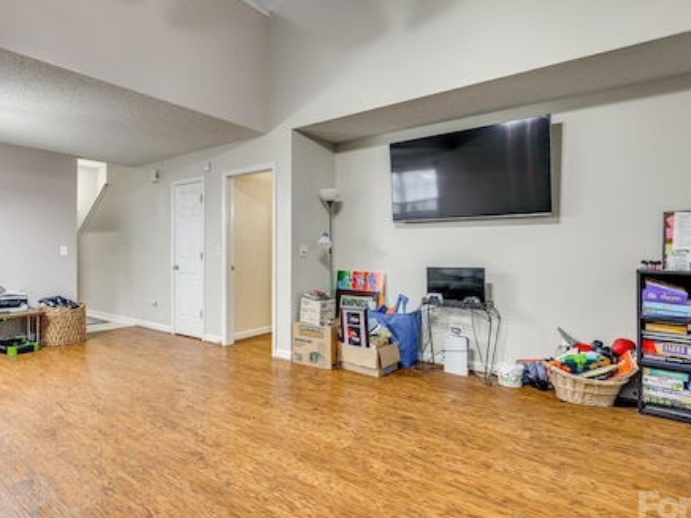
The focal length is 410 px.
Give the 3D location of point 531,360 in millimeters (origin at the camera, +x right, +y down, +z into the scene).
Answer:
(1600, 885, 3904)

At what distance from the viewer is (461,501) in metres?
2.08

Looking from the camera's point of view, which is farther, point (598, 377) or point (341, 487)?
point (598, 377)

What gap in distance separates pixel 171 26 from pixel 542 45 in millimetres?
3089

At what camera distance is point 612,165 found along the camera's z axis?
12.0 ft

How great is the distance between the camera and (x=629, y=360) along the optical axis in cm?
343

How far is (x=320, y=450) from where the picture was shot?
2.49 m

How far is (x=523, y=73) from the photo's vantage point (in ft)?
10.6

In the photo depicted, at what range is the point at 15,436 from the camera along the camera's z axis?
2415 mm

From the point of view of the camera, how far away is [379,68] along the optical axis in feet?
12.6

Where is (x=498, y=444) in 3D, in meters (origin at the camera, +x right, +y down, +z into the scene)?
(0.91, 1.13, 2.71)

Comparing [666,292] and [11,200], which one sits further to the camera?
[11,200]

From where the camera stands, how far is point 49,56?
8.82ft

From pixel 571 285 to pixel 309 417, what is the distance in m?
2.51

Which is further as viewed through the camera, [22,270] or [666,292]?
[22,270]

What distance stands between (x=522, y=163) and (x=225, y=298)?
350 centimetres

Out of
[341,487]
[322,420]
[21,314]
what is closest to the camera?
[341,487]

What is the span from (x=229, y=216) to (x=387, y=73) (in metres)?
2.45

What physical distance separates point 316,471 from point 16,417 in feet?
7.24

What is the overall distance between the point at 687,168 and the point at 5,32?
4974 mm

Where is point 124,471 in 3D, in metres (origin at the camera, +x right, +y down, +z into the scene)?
(-1.20, 1.15, 2.13)

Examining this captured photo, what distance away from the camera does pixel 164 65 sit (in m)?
3.49

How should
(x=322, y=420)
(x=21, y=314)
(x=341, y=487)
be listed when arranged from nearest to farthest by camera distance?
(x=341, y=487)
(x=322, y=420)
(x=21, y=314)
